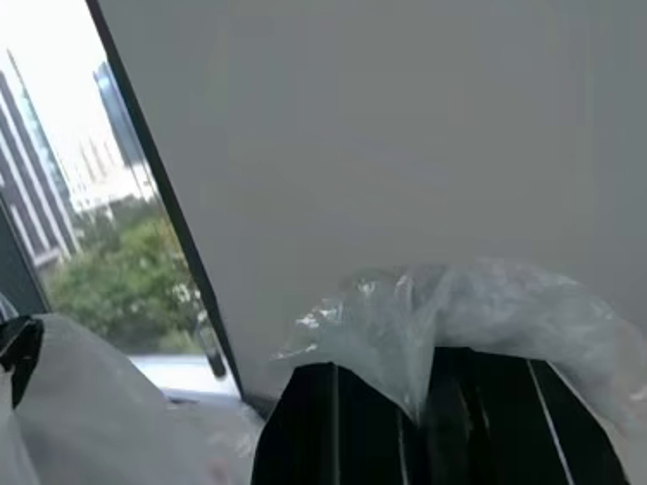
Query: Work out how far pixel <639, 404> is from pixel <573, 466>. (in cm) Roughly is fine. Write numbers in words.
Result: Three centimetres.
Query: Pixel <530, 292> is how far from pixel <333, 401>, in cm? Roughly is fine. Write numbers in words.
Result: Three centimetres.
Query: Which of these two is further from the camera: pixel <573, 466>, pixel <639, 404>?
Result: Pixel <639, 404>.
